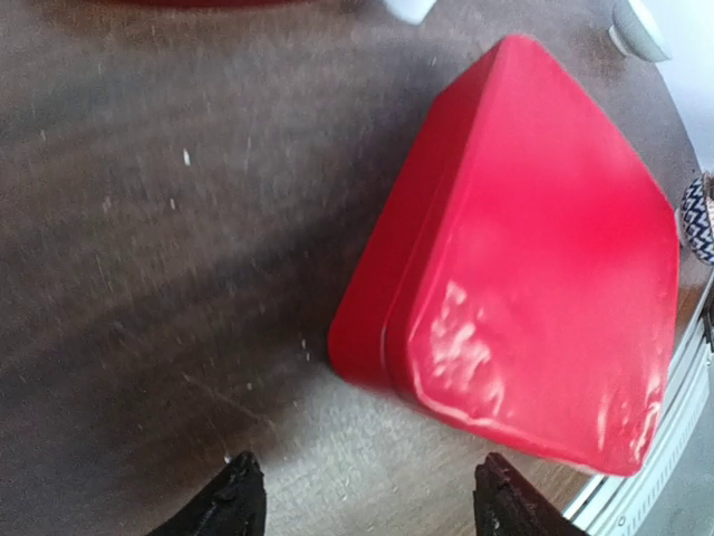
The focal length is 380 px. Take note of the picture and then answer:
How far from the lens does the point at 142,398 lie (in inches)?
4.85

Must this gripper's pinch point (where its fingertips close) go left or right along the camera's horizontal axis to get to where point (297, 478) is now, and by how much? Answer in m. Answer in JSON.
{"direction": "left", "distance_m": 0.031}

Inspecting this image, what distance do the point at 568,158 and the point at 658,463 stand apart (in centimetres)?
34.3

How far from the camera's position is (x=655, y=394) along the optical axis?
155 mm

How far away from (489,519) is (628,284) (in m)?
0.134

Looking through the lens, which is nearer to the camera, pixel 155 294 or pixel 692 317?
pixel 155 294

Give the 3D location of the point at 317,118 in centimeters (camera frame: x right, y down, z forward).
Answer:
(-2.4, -7.7, 16.9)

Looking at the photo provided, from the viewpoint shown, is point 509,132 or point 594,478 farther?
point 594,478

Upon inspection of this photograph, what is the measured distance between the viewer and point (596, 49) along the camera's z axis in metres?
0.328

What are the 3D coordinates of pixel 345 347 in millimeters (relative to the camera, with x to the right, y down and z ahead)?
(-8, 25, 134)

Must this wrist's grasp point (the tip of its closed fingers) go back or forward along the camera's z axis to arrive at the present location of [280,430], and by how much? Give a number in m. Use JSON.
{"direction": "forward", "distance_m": 0.051}

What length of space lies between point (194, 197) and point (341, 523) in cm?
15.8

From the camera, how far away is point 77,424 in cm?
11.0

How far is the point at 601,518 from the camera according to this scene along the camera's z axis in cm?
22.5

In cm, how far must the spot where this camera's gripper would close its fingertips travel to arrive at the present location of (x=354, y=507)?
7.8

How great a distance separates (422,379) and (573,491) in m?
0.218

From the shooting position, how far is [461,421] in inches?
4.07

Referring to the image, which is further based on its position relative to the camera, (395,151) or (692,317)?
(692,317)

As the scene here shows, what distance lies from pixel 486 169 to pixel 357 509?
0.154 meters

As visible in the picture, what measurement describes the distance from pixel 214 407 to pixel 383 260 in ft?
0.288

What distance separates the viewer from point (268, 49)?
16.3cm

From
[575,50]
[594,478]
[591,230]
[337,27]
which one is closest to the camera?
[591,230]

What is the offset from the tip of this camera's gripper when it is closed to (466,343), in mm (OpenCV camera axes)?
(28, -34, 13)

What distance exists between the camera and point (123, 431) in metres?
0.118

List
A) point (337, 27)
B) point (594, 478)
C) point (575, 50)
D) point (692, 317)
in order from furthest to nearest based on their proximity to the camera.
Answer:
1. point (692, 317)
2. point (575, 50)
3. point (594, 478)
4. point (337, 27)

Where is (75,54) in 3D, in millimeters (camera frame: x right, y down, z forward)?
(-141, -109, 121)

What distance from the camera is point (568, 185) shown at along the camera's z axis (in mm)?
140
